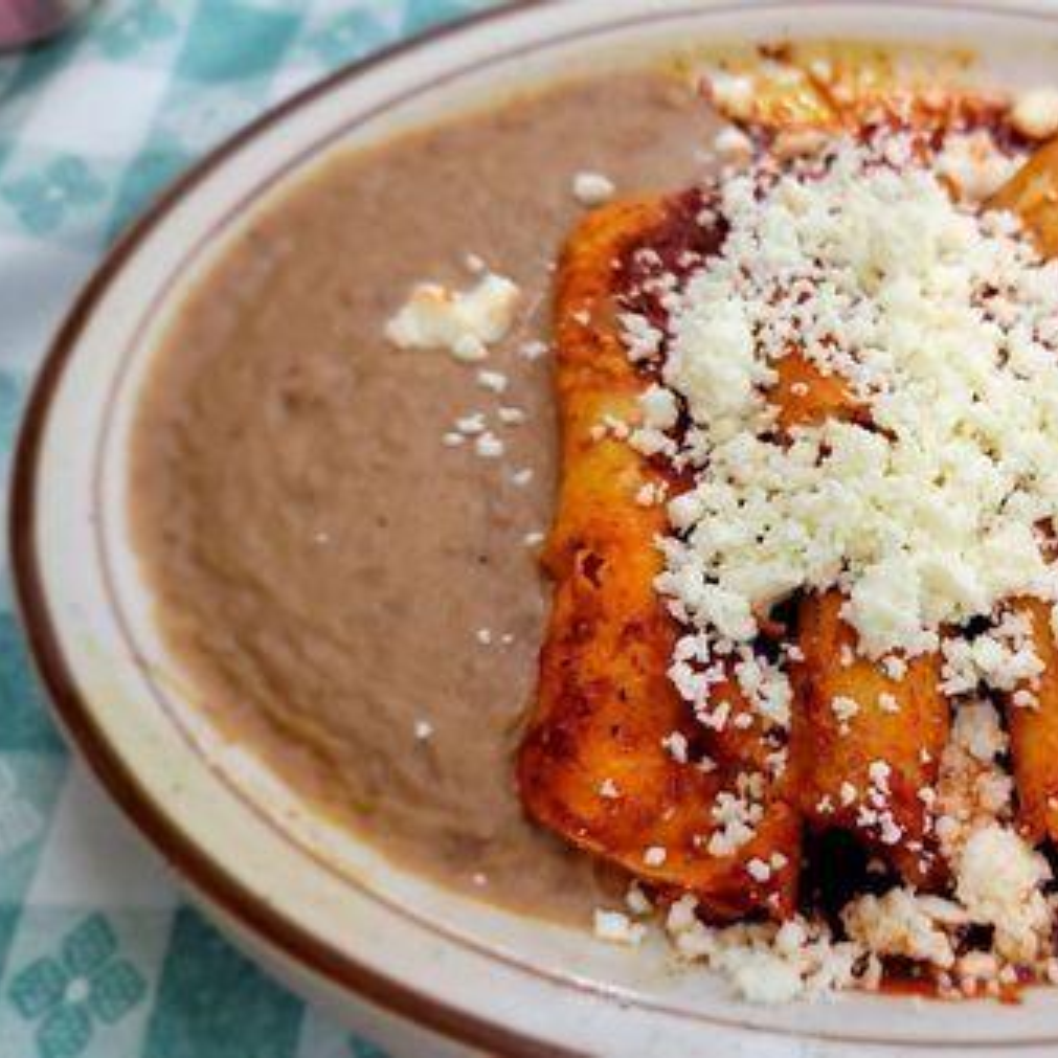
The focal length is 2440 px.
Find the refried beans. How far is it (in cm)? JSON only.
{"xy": [365, 481], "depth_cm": 42.2}
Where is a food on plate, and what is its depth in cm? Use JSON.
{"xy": [902, 513], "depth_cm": 39.3}
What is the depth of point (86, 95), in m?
0.522
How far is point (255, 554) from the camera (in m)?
0.416
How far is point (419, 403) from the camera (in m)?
0.433
